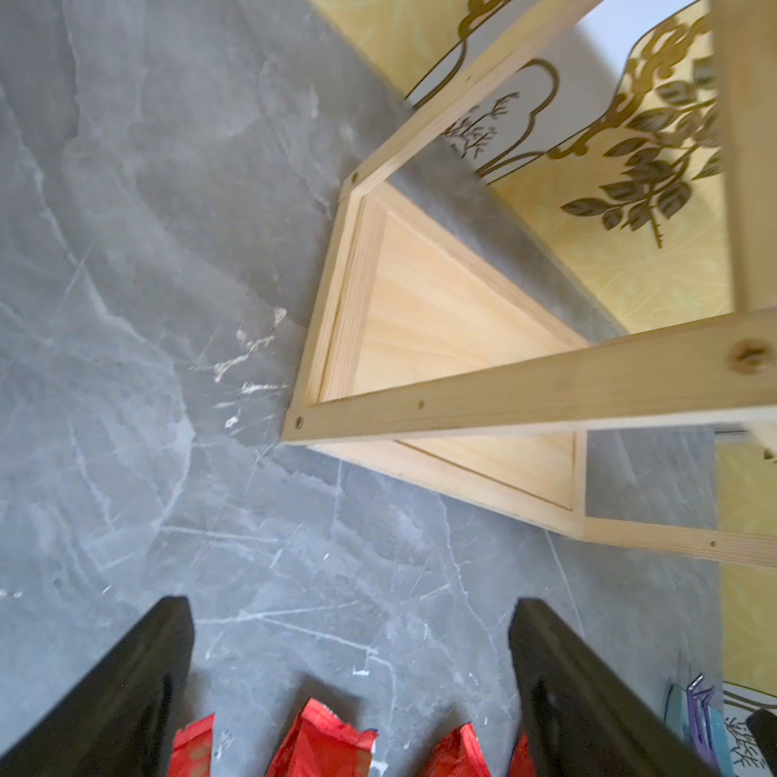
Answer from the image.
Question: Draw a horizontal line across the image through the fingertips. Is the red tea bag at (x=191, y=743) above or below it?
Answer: below

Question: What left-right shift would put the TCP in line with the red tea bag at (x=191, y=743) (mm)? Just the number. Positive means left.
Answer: 68

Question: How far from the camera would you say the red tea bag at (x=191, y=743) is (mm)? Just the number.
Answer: 194

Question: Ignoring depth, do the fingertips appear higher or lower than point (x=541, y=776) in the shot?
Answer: higher

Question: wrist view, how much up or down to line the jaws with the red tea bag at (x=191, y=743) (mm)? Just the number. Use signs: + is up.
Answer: -136

